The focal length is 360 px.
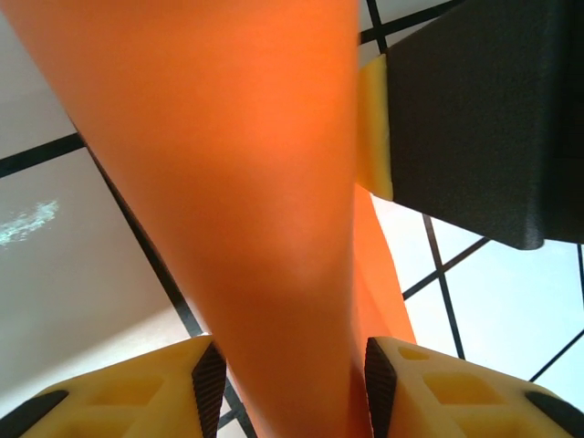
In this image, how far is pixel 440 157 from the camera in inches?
3.14

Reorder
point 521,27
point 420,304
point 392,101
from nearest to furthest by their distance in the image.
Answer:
point 521,27 → point 392,101 → point 420,304

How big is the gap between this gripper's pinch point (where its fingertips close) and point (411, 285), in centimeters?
7.6

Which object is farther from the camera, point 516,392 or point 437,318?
point 437,318

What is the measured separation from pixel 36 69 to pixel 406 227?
129 millimetres

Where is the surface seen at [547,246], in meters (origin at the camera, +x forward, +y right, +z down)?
(0.190, 0.136, 0.014)

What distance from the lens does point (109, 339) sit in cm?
10.4

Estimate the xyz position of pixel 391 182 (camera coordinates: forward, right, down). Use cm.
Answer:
(9.2, 2.6, -1.0)

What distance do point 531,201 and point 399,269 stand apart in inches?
3.19

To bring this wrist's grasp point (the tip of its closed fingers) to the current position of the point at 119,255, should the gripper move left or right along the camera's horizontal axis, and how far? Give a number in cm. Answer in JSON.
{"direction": "left", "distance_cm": 5.0}

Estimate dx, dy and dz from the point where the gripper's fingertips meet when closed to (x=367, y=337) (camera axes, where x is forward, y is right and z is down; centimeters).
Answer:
(4.8, 2.9, 1.1)

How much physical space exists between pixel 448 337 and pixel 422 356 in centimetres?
10.3

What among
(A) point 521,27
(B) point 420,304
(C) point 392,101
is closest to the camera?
(A) point 521,27

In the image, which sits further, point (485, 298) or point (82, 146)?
point (485, 298)

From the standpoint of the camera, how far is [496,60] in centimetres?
6.6

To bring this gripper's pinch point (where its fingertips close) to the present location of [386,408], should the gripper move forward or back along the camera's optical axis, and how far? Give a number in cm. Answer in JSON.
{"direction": "back", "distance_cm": 1.7}

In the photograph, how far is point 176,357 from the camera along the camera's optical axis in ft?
0.254

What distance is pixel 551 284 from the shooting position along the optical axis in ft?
0.645

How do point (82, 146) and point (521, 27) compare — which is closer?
point (521, 27)

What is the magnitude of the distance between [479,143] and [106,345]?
110mm

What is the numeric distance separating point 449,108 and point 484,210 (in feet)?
0.076

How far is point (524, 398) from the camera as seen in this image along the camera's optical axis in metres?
0.061

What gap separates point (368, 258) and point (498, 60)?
8.5 centimetres

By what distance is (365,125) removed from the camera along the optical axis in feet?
0.302

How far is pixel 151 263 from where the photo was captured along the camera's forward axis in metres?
0.106

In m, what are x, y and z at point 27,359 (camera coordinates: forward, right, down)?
(0.096, -0.071, 0.037)

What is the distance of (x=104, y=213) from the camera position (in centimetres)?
9.9
